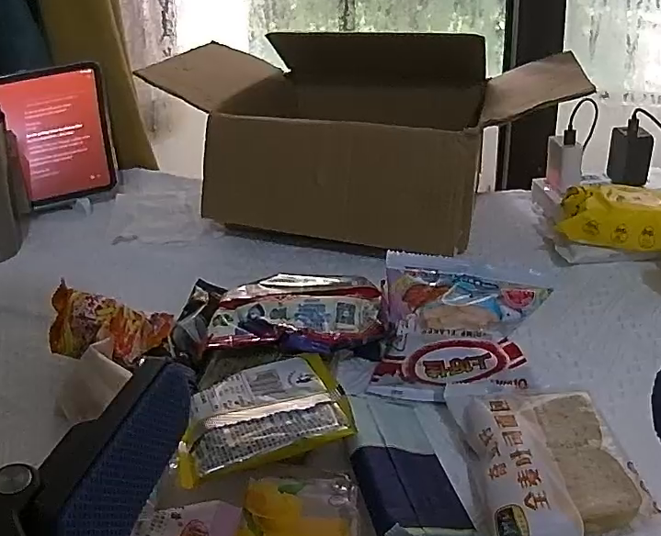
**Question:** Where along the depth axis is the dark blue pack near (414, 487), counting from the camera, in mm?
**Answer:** 280

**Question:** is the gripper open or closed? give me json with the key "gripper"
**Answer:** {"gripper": "open"}

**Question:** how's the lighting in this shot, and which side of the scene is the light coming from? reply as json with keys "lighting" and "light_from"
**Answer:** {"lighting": "dim in the foreground", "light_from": "window at the back"}

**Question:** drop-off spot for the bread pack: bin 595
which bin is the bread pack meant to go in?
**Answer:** bin 595

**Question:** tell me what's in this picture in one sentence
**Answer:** an empty-looking cardboard box with its flaps open sits on a white-covered table behind a pile of packaged snacks and bread, with a tablet on the left, chargers on the right and a window behind.

